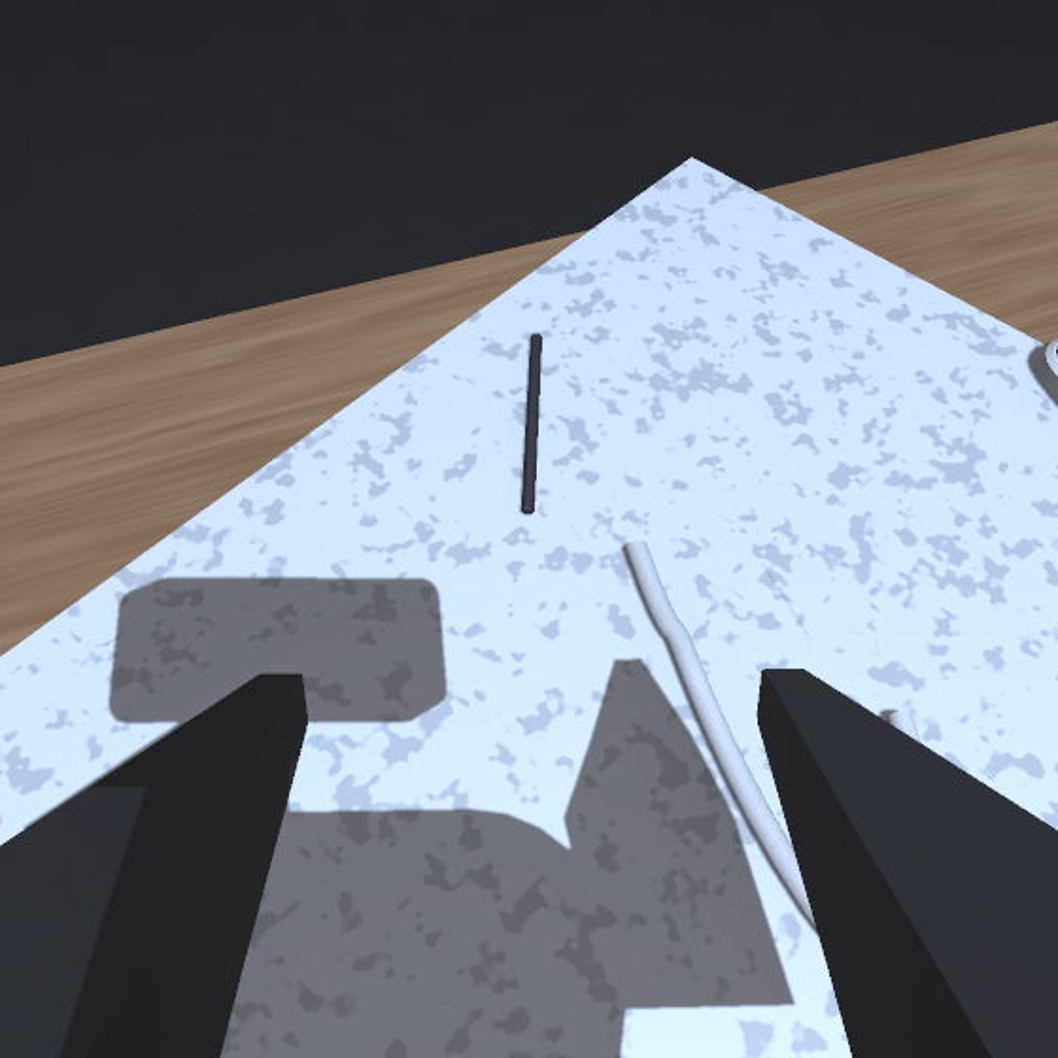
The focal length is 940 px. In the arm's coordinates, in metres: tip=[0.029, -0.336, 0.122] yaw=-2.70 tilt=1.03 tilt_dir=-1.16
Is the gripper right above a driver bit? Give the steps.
Driver bit: pixel (531, 426)
Spot straight below the gripper: (521, 818)
Gap right in the image ≈ 0.002 m
Gap up in the image ≈ 0.098 m
Image right, in the arm's axes = (cos(yaw), sin(yaw)) = (cos(-2.70), sin(-2.70)) = (-0.904, -0.427)
Image up, in the arm's axes = (-sin(yaw), cos(yaw)) = (0.427, -0.904)
Move = gap right × image right + gap up × image up = 0.002 × (-0.904, -0.427) + 0.098 × (0.427, -0.904) = (0.040, -0.089) m
New position = tip + move = (0.029, -0.336) + (0.040, -0.089) = (0.069, -0.425) m
Distance to move = √(0.040² + (-0.089)²) = 0.098 m
Lined up (within 0.02 m)? 0.098 ≥ 0.02, so no
